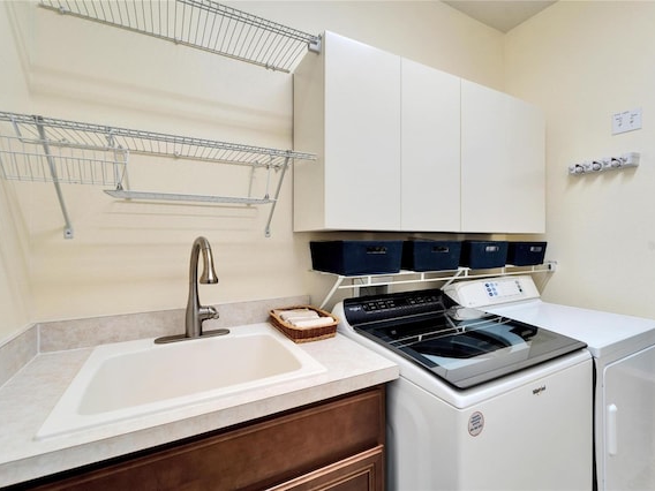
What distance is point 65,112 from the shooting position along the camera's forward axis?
111cm

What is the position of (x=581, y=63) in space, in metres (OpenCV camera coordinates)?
(1.61, -1.15, 1.94)

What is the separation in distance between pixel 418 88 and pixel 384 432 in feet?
4.88

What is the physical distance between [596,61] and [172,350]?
2.81m

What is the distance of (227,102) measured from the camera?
1391mm

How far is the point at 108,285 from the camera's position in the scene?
1176mm

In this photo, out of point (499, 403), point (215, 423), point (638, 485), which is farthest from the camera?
point (638, 485)

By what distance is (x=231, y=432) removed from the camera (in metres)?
0.78

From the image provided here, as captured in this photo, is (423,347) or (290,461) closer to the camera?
(290,461)

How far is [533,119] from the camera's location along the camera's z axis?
194 centimetres

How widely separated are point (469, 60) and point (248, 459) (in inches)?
105

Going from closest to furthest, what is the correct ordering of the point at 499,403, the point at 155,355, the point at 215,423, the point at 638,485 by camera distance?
the point at 215,423
the point at 499,403
the point at 155,355
the point at 638,485

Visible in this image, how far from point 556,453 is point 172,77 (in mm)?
2082

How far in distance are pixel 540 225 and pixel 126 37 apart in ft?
7.91

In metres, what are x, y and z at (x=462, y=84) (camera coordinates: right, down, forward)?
(0.72, -0.85, 1.61)

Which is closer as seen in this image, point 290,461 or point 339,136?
point 290,461

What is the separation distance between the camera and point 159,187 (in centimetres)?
125

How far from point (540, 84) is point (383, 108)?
1.57m

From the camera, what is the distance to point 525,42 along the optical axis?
7.40ft

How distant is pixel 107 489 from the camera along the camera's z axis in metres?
0.66

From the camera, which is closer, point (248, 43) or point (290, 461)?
point (290, 461)

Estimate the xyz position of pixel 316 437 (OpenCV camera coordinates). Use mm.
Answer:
(-34, 575, 900)

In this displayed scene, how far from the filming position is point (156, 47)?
4.10 ft
